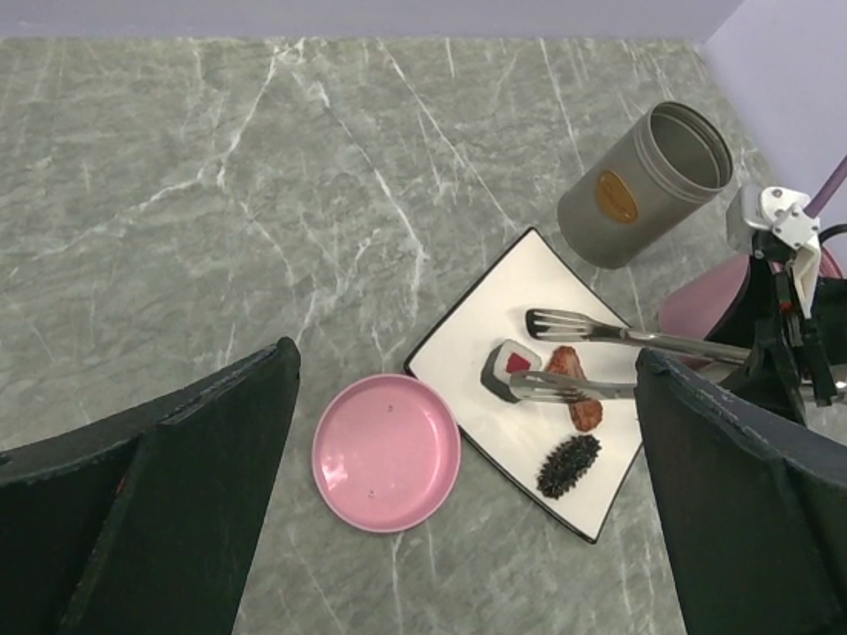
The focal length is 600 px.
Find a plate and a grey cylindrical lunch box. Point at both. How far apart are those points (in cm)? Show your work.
Plate: pixel (476, 339), depth ≈ 53.4 cm
Grey cylindrical lunch box: pixel (643, 186), depth ≈ 55.8 cm
Difference in the image plane ≈ 20.9 cm
Depth difference = 55.8 - 53.4 = 2.4 cm
Total distance = sqrt(difference in the image plane^2 + depth difference^2) = sqrt(20.9^2 + 2.4^2) = 21.0 cm
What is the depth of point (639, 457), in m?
0.57
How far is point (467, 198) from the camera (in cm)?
61.6
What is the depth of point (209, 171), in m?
0.50
